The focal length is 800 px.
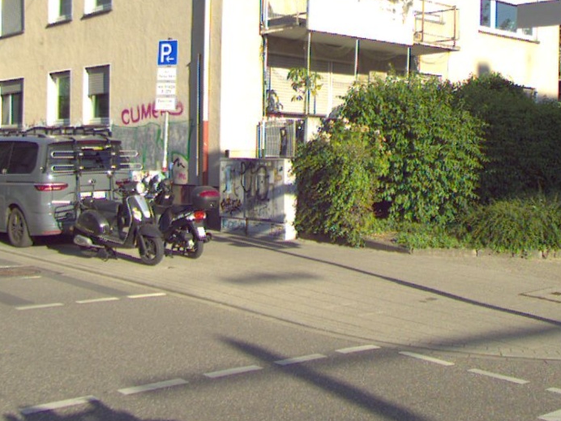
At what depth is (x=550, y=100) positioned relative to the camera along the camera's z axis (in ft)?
54.8

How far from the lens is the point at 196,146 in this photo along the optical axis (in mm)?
16972

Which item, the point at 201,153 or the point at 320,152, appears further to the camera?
the point at 201,153

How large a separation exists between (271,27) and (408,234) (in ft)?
19.0

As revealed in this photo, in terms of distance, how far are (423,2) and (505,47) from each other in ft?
12.1

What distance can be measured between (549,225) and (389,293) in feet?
14.6

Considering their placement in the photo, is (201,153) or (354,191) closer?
(354,191)

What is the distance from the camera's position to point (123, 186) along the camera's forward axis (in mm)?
11525

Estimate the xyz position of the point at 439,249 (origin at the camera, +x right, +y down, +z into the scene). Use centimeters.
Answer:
(247, 57, 1266)

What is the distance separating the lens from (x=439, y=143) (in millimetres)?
14142

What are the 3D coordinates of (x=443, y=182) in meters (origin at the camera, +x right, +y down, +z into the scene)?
(2.89, -0.49, 14.31)

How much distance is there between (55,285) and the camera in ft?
31.6

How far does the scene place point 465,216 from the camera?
44.6 ft

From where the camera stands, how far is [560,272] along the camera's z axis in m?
11.1

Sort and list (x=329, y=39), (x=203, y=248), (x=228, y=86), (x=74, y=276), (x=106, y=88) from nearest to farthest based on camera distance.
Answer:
(x=74, y=276), (x=203, y=248), (x=228, y=86), (x=329, y=39), (x=106, y=88)

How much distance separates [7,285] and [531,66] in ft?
59.9

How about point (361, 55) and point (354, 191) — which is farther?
point (361, 55)

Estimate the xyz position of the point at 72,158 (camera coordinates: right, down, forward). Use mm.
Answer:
(-3525, -843, 13536)

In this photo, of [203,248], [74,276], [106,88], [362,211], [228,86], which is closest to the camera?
[74,276]

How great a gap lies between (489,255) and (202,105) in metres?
7.08

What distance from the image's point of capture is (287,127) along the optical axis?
1716 centimetres

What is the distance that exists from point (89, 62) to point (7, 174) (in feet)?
22.9

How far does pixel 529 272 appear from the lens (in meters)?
11.0
